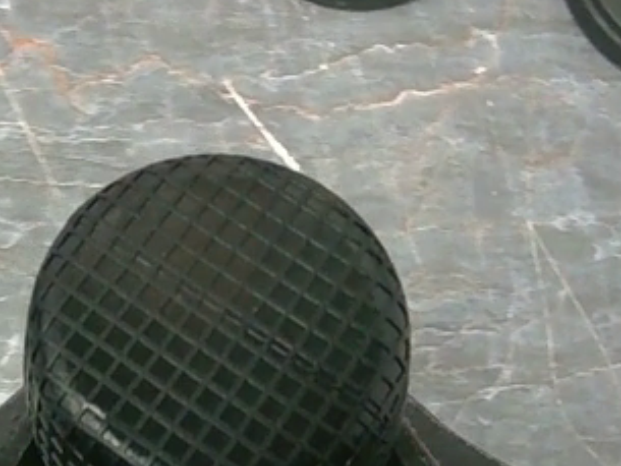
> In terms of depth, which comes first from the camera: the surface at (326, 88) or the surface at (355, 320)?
That's the surface at (355, 320).
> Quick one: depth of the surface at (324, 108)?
34.6 cm, roughly.
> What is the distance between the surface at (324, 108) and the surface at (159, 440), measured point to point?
Roughly 26.9 cm.
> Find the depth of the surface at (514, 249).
Depth: 34.3 cm.
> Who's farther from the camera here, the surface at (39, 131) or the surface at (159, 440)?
The surface at (39, 131) is the farther one.
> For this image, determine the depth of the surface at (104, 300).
Somewhere near 9.3 cm.
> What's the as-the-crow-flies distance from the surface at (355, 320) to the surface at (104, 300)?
About 2.7 cm.
